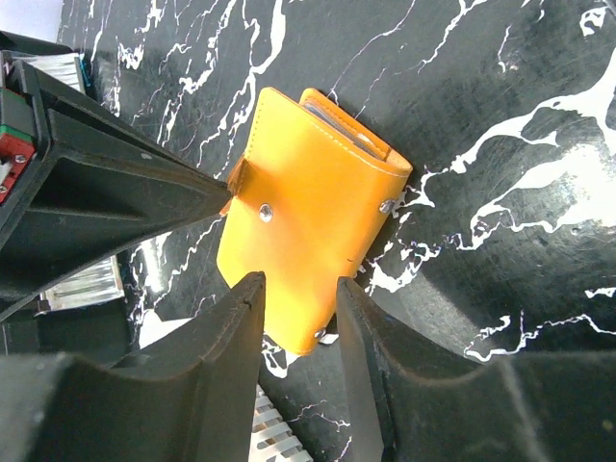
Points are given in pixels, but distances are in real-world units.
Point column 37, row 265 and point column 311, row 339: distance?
4.6 inches or so.

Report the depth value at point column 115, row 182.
About 5.8 inches from the camera.

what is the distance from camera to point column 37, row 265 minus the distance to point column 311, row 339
That's about -1.8 inches.

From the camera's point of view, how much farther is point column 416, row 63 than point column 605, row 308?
Point column 416, row 63 sits 1.5 inches further back.

